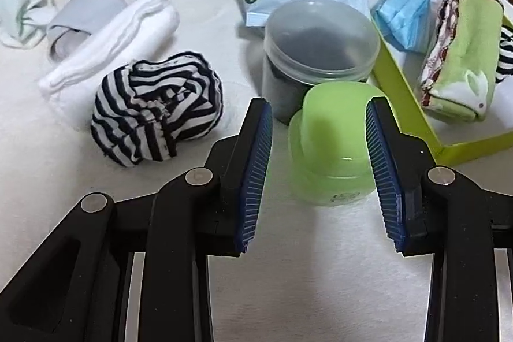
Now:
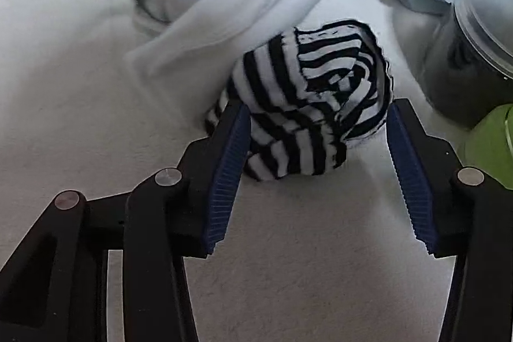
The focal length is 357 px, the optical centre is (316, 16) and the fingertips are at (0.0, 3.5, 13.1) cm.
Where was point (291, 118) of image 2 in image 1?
[135, 119]
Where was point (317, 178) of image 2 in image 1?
[161, 164]
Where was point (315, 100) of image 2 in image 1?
[146, 106]
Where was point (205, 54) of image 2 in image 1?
[80, 82]
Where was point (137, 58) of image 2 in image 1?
[43, 84]
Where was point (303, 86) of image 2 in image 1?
[133, 96]
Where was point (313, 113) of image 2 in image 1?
[148, 115]
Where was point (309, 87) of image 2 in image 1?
[138, 97]
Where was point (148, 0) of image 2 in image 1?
[57, 50]
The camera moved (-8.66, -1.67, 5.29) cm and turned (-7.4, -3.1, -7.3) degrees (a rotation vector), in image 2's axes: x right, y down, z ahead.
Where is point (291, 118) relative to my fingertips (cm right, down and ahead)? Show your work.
Match in image 1: (135, 119)
Lens distortion: too large to triangulate
Depth by eye ≈ 13.0 cm
Right of the camera ≈ -0.9 cm
Down from the camera ≈ 3.9 cm
Offset = (right, down, depth) - fingertips = (-0.9, 3.9, 13.0) - (0.0, 3.5, 13.1) = (-0.9, 0.4, -0.1) cm
Between the fingers? yes
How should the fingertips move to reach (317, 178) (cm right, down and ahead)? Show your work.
Match in image 1: (161, 164)
Lens distortion: too large to triangulate
Depth by eye ≈ 13.9 cm
Right of the camera ≈ 0.0 cm
Down from the camera ≈ 6.8 cm
Offset = (right, down, depth) - fingertips = (0.0, 6.8, 13.9) - (0.0, 3.5, 13.1) = (0.0, 3.3, 0.8) cm
Between the fingers? no
